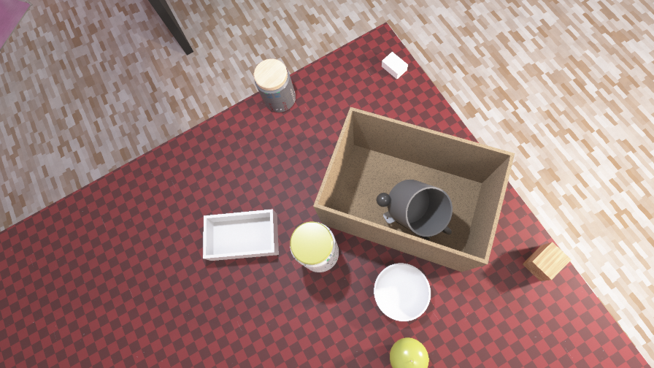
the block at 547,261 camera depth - 73.8 cm
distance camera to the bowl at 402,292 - 78.6 cm
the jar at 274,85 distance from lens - 82.1 cm
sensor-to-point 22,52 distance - 182.0 cm
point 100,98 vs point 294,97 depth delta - 79.7 cm
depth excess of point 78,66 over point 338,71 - 82.5 cm
